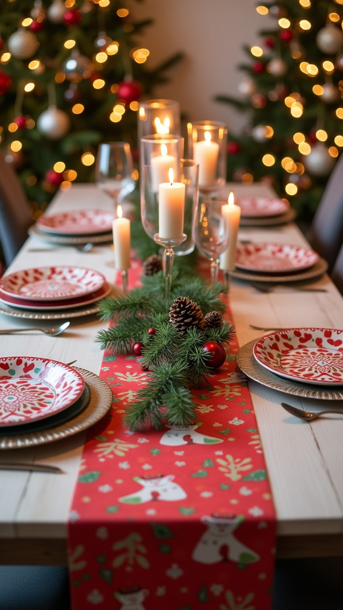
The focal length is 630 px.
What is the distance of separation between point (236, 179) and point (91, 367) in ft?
8.91

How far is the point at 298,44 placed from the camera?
3412 mm

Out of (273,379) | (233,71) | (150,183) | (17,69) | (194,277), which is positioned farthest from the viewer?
(233,71)

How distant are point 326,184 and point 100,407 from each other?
9.87 ft

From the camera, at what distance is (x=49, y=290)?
1.41 meters

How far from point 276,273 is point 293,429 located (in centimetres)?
69

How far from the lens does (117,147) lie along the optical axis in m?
1.80

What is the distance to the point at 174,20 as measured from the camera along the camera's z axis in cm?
366

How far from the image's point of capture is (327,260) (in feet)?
6.76

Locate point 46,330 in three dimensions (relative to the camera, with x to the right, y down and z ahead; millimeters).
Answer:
(-247, 51, 1241)

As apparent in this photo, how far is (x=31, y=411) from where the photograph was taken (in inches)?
35.8

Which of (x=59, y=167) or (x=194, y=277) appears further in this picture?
(x=59, y=167)

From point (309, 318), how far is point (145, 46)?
2881 millimetres

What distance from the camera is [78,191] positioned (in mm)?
2445

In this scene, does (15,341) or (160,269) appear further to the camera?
(160,269)

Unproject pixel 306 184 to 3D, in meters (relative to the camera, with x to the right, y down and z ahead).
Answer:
(0.75, -0.67, 3.47)

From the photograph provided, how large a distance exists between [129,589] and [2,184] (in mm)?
1599

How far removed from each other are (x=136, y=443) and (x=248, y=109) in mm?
3173

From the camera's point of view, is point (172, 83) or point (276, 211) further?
point (172, 83)

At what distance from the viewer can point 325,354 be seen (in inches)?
44.6

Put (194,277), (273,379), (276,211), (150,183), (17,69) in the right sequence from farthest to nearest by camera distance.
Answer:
(17,69), (276,211), (194,277), (150,183), (273,379)

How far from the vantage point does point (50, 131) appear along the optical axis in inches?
122

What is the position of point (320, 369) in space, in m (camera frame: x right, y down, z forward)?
(0.25, 0.11, 1.06)
